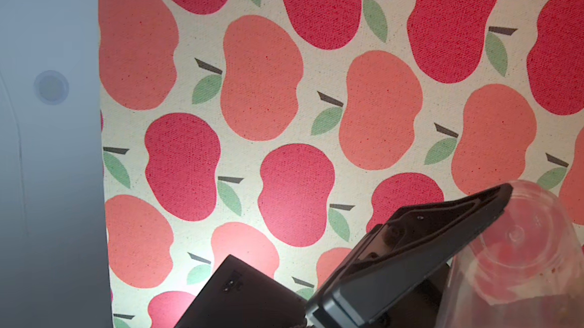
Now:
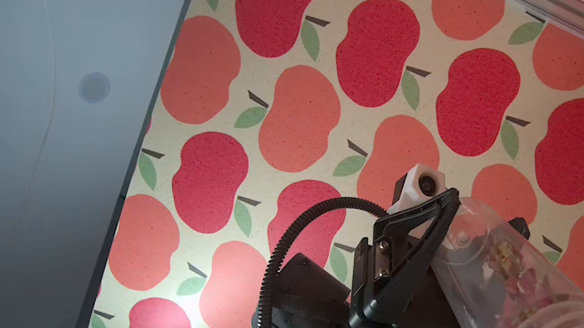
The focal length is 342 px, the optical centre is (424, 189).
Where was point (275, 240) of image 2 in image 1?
[268, 214]
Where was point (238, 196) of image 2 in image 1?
[218, 176]
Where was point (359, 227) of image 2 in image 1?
[353, 183]
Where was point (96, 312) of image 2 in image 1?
[115, 315]
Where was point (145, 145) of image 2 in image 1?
[105, 143]
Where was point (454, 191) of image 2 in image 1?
moved
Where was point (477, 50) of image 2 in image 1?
out of view
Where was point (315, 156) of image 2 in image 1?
[288, 117]
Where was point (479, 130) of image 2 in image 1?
[461, 50]
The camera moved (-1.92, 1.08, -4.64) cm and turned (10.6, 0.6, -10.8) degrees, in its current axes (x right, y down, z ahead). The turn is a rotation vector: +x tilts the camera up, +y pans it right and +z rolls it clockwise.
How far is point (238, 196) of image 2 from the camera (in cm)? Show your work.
In image 1: (218, 176)
Lens distortion: small
Corrected for the turn = (218, 176) rotated by (-10.6, -0.6, 10.8) degrees = (213, 200)
Disparity in x = 213 - 238 = -25 px
Pixels from centre = 213 - 424 = -211 px
Depth = (focal length * move right - pixels from centre * move ahead) / disparity = (342 * (-1.92) - (-211) * (-4.64)) / (-25) = (-656.64 - 979.04) / (-25) = -1635.68 / (-25) = 65.4 cm
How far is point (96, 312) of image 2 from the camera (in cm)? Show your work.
In image 1: (115, 315)
Lens distortion: small, but non-square pixels can throw off triangulation
Depth ≈ 70.9 cm
